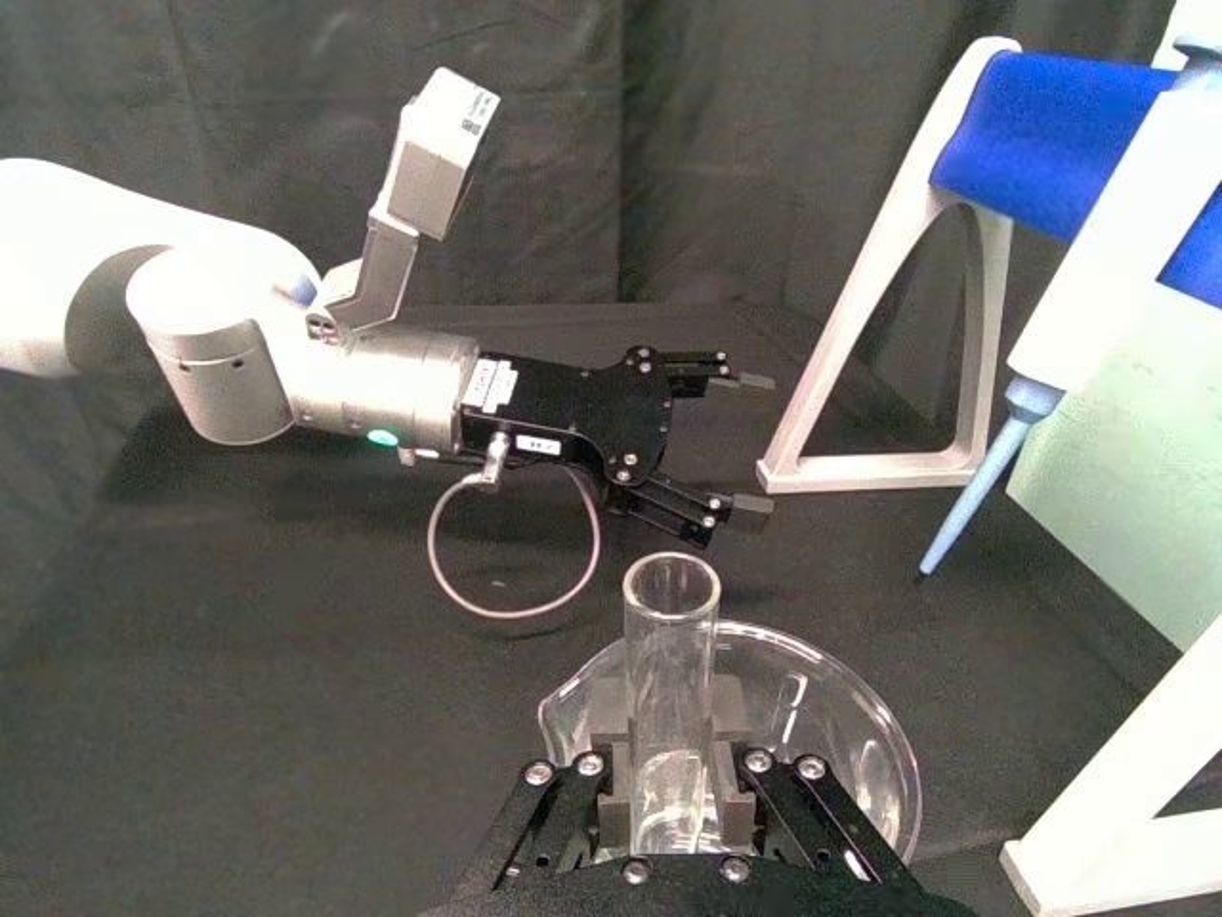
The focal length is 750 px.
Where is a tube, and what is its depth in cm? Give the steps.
Pixel: (673, 591)
Edges: (629, 703), (711, 703)
Size in pixels = 711 − 629 = 82 px
Physical size ≈ 1.5 cm
Depth = focal length × physical size / size in pixels = 750 × 1.5 / 82 = 13.7 cm
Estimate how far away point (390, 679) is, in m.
0.355
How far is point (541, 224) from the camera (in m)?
0.737
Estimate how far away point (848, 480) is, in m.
0.515
